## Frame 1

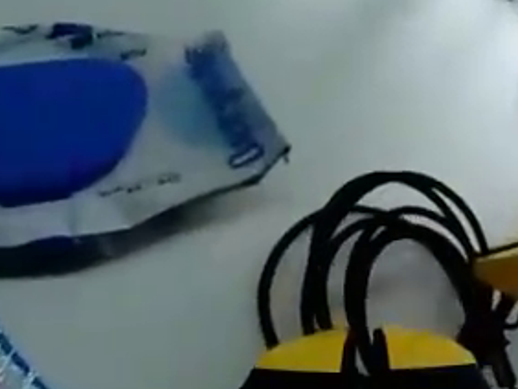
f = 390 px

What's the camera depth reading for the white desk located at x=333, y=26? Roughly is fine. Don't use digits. Thirty centimetres
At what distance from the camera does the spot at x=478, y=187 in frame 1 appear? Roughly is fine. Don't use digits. Twenty-four centimetres
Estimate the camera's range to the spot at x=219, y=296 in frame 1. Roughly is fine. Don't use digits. Fifteen centimetres
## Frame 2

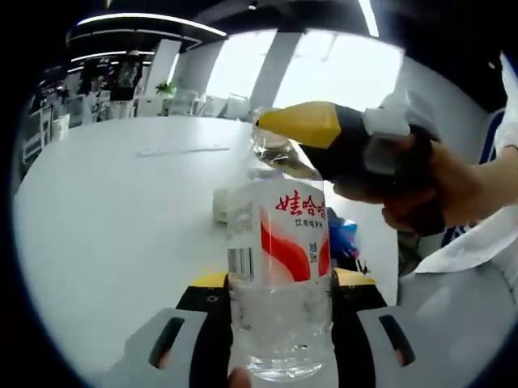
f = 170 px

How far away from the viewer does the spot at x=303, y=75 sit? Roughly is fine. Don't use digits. Two hundred twenty centimetres
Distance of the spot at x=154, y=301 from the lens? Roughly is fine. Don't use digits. Eleven centimetres
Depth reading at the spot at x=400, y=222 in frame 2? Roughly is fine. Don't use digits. Twelve centimetres
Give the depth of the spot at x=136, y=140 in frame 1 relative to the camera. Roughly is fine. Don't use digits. Seventeen centimetres
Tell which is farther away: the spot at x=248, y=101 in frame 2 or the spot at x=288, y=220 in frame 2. The spot at x=248, y=101 in frame 2
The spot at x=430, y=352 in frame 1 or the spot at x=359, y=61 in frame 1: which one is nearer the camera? The spot at x=430, y=352 in frame 1
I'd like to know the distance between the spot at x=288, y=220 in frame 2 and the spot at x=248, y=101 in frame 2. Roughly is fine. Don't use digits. Two hundred sixty-three centimetres
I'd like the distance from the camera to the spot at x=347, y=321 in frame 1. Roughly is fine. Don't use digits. Fifteen centimetres
